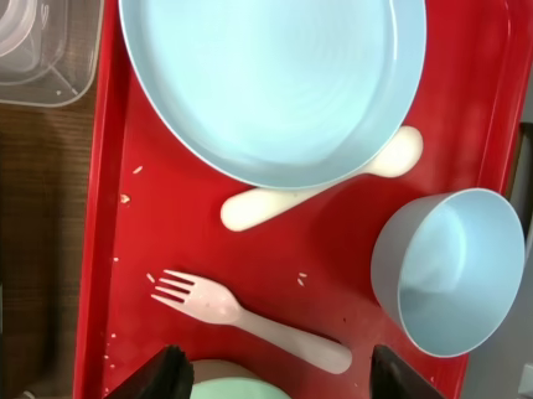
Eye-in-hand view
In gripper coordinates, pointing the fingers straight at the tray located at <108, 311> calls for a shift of 9.8 cm left and 7.3 cm down.
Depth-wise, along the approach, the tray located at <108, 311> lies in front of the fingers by 11.2 cm.
